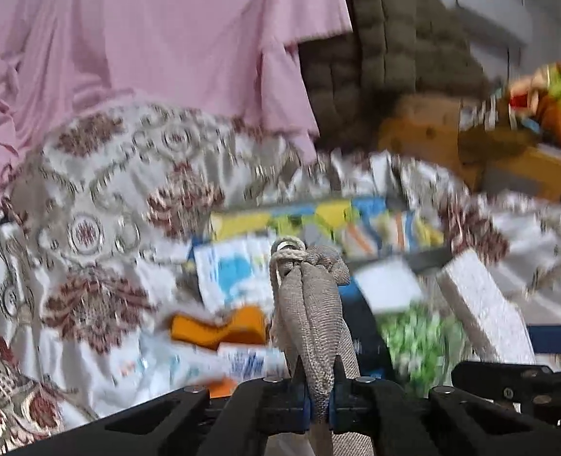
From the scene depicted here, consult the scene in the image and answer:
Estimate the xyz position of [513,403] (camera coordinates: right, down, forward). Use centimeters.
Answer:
(9.2, 6.8, 11.0)

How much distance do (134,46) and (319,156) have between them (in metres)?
0.674

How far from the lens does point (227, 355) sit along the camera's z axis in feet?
1.102

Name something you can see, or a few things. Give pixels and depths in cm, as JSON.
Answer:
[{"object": "grey drawstring pouch", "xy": [313, 312], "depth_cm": 13.6}]

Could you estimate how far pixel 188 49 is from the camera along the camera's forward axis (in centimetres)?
104.3

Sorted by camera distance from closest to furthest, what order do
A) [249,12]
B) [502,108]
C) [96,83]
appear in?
1. [502,108]
2. [96,83]
3. [249,12]

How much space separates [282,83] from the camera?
89.4cm

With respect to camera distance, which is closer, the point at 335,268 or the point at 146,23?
the point at 335,268

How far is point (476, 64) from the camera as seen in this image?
3.094 ft

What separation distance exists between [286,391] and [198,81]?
3.719 feet

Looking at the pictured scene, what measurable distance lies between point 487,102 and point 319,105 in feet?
1.444

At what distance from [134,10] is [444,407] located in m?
1.233

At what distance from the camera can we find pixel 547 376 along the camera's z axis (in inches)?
4.07

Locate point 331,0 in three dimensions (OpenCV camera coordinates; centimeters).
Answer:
(11.8, -62.3, 84.1)

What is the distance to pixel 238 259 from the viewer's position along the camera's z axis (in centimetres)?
44.4

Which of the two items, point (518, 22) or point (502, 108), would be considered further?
point (518, 22)

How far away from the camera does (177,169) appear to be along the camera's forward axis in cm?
70.4

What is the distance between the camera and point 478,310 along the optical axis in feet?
0.514
